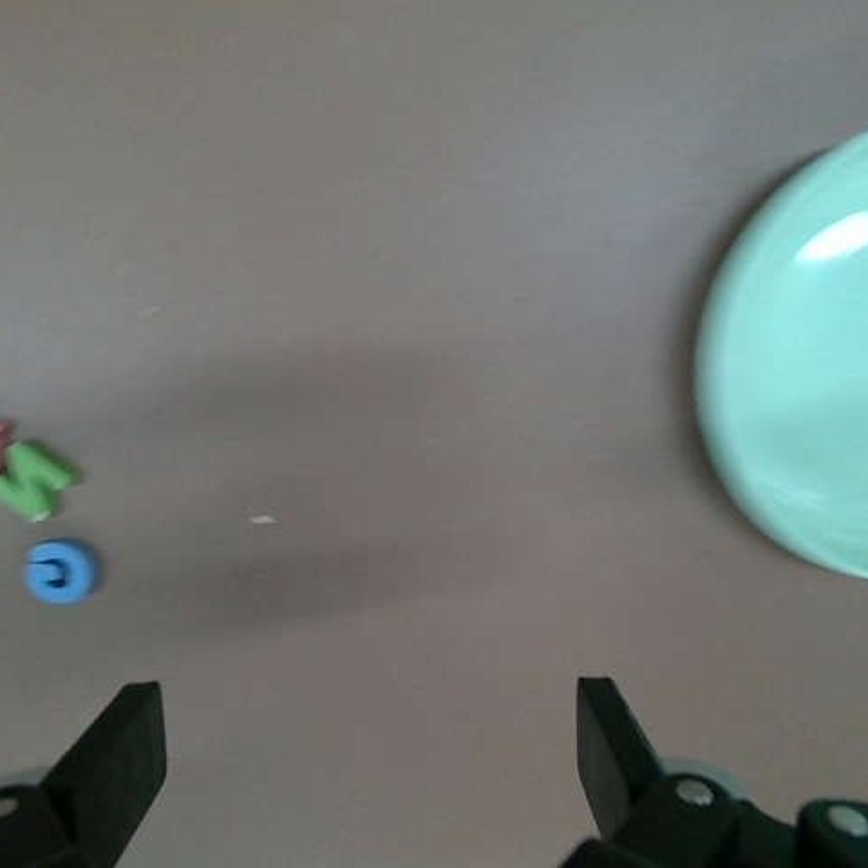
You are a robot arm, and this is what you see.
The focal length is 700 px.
**Question:** Tell the distance of the fingers tips to the mint green plate located at 843,342. [millimetres]
**Answer:** 270

